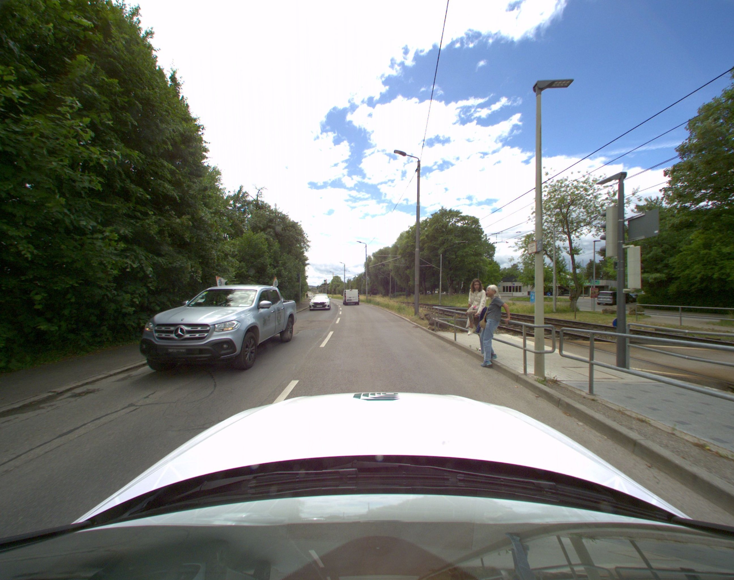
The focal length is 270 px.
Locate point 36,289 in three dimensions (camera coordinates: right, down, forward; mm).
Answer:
(-6519, 19, 5331)

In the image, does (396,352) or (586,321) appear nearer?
(396,352)

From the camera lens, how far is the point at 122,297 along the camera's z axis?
6697mm

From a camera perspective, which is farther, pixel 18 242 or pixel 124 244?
pixel 124 244

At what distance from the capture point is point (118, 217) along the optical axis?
6.91 metres

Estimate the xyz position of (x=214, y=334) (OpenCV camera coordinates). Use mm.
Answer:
(-2881, 830, 5021)

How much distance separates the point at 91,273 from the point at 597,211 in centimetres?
2962

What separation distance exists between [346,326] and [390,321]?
8.76 feet

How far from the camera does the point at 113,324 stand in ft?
24.3

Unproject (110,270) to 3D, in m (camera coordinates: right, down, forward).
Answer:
(-5.83, -0.40, 6.13)

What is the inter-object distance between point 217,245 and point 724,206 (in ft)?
79.4

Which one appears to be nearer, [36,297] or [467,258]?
[36,297]

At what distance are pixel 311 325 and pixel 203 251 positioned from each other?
5.39 meters

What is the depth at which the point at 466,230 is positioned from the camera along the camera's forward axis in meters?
46.3

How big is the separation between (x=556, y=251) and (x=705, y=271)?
505 inches

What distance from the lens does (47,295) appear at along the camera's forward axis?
5.52 m

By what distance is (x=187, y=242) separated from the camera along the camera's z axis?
847 centimetres

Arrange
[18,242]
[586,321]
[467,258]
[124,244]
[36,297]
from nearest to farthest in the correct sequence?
1. [18,242]
2. [36,297]
3. [124,244]
4. [586,321]
5. [467,258]

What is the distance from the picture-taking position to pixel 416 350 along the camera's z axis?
23.4 ft

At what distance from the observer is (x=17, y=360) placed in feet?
17.2

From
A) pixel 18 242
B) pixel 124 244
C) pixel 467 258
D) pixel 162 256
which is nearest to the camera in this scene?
pixel 18 242

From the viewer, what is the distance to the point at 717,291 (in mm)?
24279

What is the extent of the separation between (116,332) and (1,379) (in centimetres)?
327
